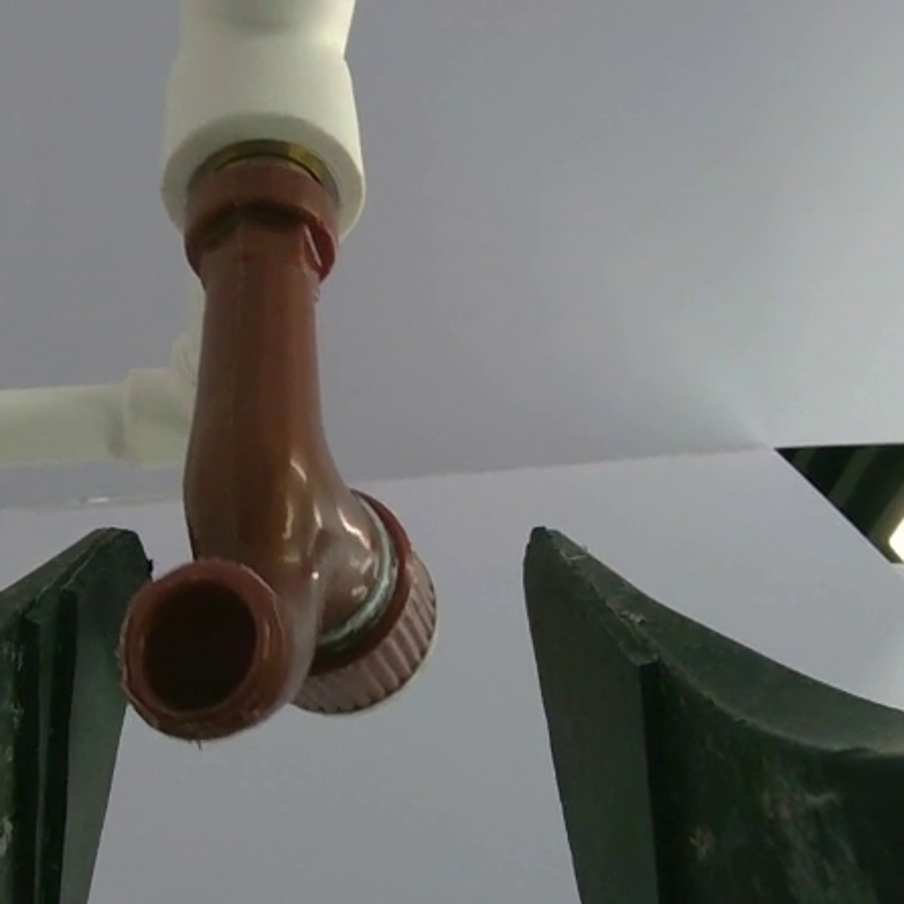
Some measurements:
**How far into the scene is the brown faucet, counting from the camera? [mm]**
About 106 millimeters

